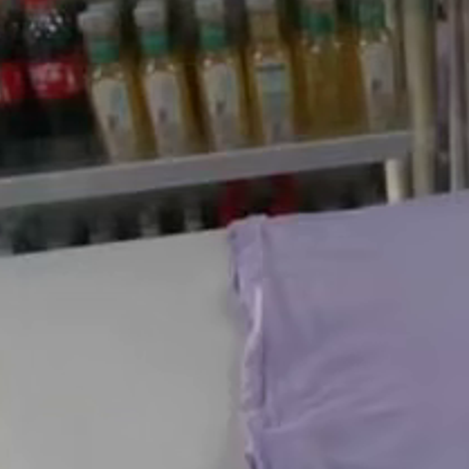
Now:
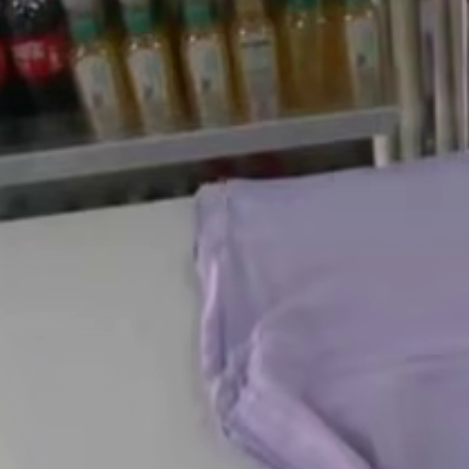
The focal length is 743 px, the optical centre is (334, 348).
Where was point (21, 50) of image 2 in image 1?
[38, 72]
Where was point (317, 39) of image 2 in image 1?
[332, 63]
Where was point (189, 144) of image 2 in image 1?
[202, 167]
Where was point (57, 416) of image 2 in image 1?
[77, 459]
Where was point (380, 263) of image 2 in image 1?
[401, 301]
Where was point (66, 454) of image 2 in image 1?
out of view
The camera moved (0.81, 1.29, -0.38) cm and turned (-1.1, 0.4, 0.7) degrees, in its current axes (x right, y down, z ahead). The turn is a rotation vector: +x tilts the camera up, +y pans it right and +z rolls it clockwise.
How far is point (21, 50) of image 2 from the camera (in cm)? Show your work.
Match in image 1: (38, 72)
Lens distortion: small
With the camera's turn undone = (38, 72) rotated by (1.1, -0.4, -0.7) degrees = (26, 59)
Shift in y = 59 - 50 = 9 px, too small to triangulate
Depth by eye ≈ 94.8 cm
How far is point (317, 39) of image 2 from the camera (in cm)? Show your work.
Match in image 1: (332, 63)
Lens distortion: small
With the camera's turn undone = (332, 63) rotated by (1.1, -0.4, -0.7) degrees = (323, 47)
Shift in y = 47 - 39 = 8 px, too small to triangulate
Depth by eye ≈ 100.5 cm
